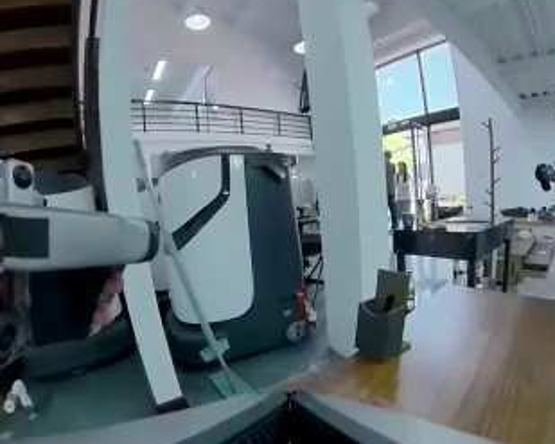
- Range to the spot at [439, 245]? Measure in meters. Leave out the unit.
= 1.28
- I'm wondering how far the spot at [439, 245] is from the spot at [252, 284]. Measure in meters. Leave out the unit.
= 0.99
- Depth of the spot at [518, 405] from the viewer? Measure in meters. Leave out the unit.
= 0.26
- For the spot at [252, 284] and the spot at [347, 378], how much farther from the camera is the first? Measure in meters. Leave out the unit.
= 0.84
- What's the straight distance from the spot at [112, 364] over to the spot at [453, 42]? Measure in meters. Leave out the unit.
= 3.91
- distance camera the spot at [112, 364]
Measure in meters. Leave out the unit.
= 1.24
- What's the camera depth reading for the spot at [518, 247]? Measure in meters. Leave out the unit.
= 3.02
